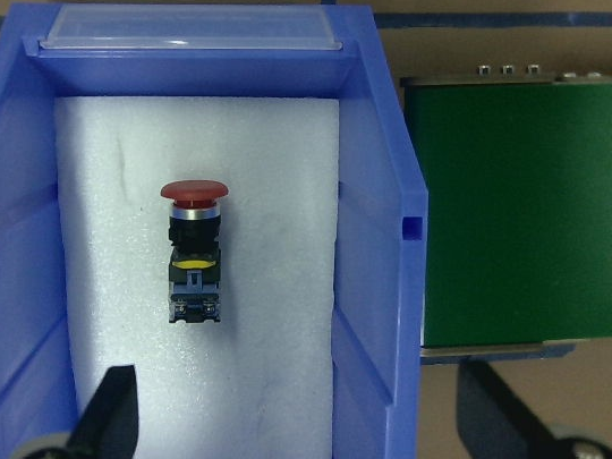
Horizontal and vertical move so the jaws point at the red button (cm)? left by 4.7, up by 4.1
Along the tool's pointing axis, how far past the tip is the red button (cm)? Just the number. 12.5
